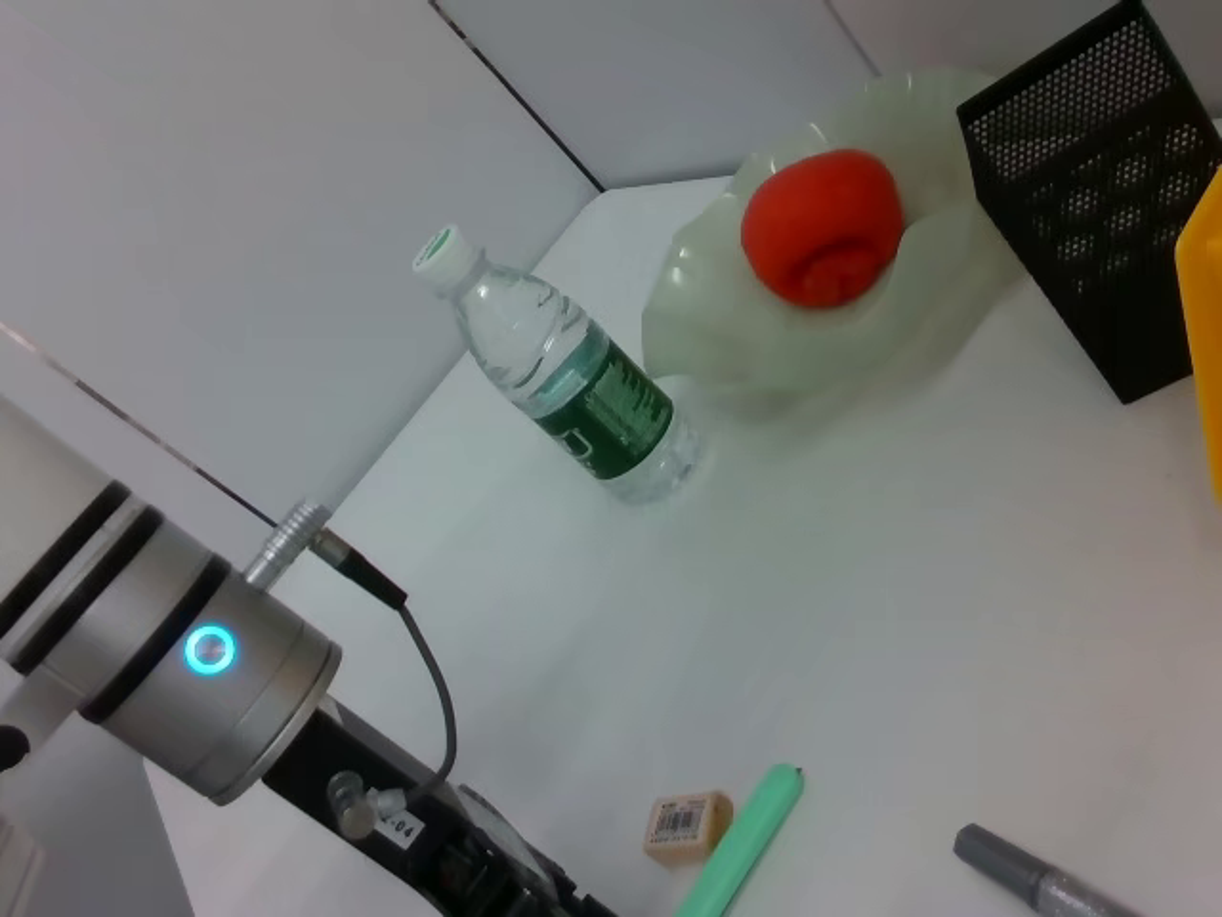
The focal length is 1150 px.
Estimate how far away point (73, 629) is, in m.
0.343
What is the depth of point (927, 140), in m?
0.617
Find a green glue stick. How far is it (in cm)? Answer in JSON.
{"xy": [743, 870], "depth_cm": 41.6}
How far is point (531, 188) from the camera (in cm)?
101.7
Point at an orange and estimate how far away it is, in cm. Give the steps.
Location: (821, 228)
Edges: (746, 257), (902, 205)
Apparent size = sqrt((902 - 746)**2 + (257 - 205)**2) = 164 px
Physical size ~ 8.5 cm
Distance from the camera = focal length * physical size / apparent size = 1150 * 8.5 / 164 = 59.6 cm
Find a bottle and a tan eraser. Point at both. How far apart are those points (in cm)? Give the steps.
Bottle: pixel (575, 373), depth ~ 58.2 cm
Tan eraser: pixel (688, 824), depth ~ 43.7 cm
Gap across the image ~ 18.8 cm
Depth gap = 58.2 - 43.7 = 14.5 cm
Distance = sqrt(gap across the image**2 + depth gap**2) = sqrt(18.8**2 + 14.5**2) = 23.7 cm
